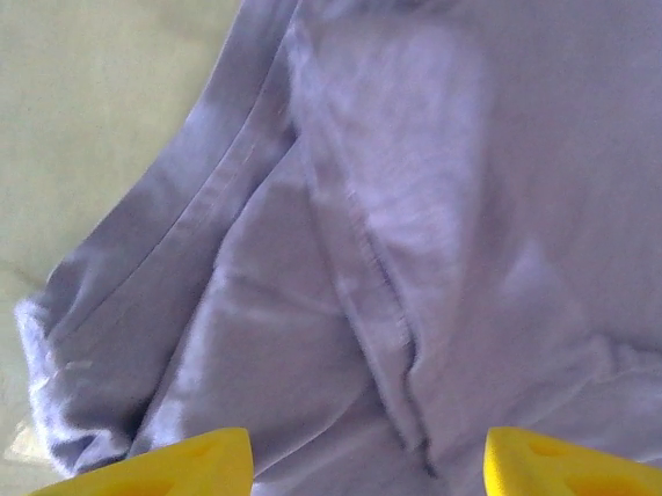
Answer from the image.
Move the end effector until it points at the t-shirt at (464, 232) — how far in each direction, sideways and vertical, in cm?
right 4.2, up 0.6
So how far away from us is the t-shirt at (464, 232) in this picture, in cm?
19.2
